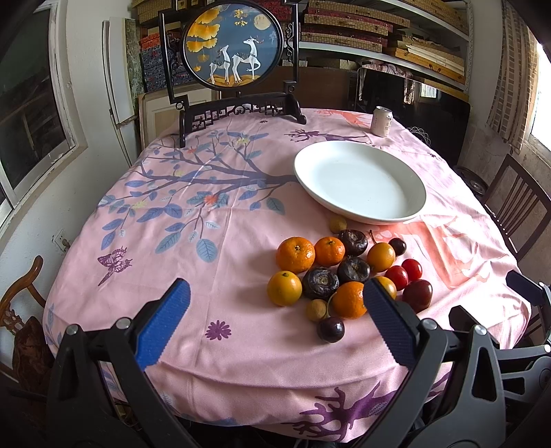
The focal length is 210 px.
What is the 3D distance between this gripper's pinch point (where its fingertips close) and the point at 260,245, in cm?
14.8

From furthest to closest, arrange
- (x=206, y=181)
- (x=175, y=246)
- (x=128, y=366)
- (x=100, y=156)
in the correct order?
(x=100, y=156) > (x=206, y=181) > (x=175, y=246) > (x=128, y=366)

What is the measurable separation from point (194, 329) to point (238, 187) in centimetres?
24.7

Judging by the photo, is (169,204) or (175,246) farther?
(169,204)

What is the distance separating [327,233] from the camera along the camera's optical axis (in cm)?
29.2

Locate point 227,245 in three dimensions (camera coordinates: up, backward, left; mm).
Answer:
(-35, -276, 63)

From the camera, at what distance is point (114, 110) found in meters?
0.964

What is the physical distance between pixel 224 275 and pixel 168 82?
536 millimetres

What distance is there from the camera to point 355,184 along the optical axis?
1.203ft

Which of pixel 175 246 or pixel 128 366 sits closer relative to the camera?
pixel 128 366

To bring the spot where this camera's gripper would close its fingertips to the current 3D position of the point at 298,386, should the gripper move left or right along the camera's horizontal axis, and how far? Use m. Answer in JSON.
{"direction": "right", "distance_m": 0.019}

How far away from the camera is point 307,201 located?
13.33 inches

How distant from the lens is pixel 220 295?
0.223 meters

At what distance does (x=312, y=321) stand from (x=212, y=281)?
0.123 m

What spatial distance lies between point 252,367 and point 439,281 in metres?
0.264

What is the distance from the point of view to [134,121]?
1189mm

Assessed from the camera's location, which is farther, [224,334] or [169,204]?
[169,204]

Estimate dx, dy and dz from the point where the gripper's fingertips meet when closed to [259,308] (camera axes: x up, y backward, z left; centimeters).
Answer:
(-6.2, -8.2, 1.7)

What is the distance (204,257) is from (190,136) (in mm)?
447

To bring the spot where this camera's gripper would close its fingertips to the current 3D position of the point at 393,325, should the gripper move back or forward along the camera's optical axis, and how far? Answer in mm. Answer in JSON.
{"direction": "back", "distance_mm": 58}

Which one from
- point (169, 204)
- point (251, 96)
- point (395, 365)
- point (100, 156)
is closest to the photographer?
point (395, 365)

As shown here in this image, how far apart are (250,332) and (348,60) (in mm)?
1545

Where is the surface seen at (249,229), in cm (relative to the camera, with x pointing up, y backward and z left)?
(-1.5, -29.8, 3.7)

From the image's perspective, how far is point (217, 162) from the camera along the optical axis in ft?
1.443

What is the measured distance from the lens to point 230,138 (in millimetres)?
522

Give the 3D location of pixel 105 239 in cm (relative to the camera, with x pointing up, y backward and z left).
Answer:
(-3.5, -27.5, 29.0)

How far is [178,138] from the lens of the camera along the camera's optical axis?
1.829 ft
